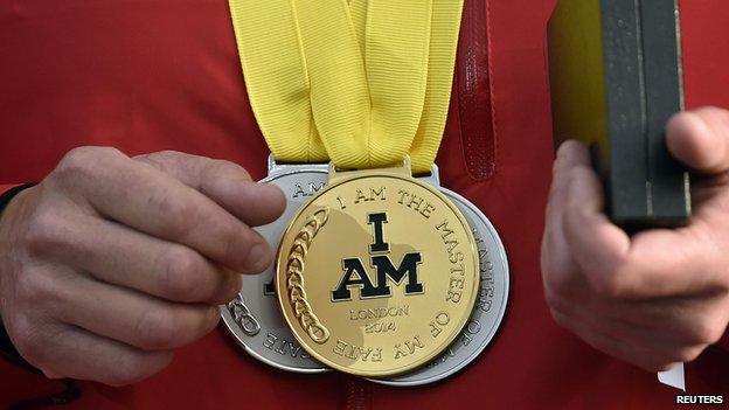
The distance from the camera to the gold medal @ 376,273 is 21.6 inches.
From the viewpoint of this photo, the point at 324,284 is 21.6 inches away.
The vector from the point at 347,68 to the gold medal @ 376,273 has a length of 3.4 inches.
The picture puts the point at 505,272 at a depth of 21.7 inches.
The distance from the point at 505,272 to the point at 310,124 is 3.9 inches.
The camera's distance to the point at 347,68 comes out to 22.4 inches.
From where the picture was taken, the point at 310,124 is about 22.6 inches away.
